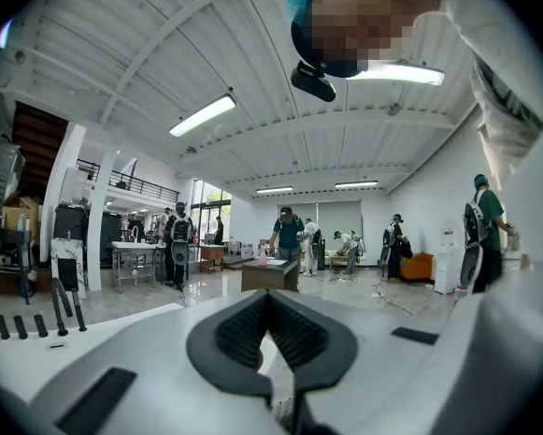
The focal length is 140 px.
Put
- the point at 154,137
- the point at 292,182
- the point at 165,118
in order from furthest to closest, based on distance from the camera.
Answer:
the point at 292,182, the point at 154,137, the point at 165,118

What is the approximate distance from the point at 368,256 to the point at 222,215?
591.3 cm

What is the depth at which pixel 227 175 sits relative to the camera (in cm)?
433.5

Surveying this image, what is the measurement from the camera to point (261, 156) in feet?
10.682

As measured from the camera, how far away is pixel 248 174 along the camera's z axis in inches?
168.13

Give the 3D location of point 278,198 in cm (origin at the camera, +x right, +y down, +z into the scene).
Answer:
(26.4, -75.3, 563.0)

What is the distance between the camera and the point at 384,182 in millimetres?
4148

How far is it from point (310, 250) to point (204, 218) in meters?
4.541

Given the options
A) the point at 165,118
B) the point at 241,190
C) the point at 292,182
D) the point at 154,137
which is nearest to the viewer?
the point at 165,118

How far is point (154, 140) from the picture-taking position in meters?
2.295

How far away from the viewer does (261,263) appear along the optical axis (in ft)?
4.865

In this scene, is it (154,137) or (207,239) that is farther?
(207,239)

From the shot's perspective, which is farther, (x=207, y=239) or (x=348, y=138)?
(x=207, y=239)

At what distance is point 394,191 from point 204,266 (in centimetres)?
699.1

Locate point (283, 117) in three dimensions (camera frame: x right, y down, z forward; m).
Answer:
(0.208, -1.633, 2.024)

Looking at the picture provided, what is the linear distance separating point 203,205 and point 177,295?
173.76 inches

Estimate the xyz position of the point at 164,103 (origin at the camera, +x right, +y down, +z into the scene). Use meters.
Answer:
(-1.629, -1.772, 1.475)

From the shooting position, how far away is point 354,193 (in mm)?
4991

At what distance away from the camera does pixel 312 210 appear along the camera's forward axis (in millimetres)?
5525

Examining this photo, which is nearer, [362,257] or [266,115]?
[266,115]

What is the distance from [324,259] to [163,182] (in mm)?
7351

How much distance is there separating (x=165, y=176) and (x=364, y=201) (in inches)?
328.15

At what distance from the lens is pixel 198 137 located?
2452 mm
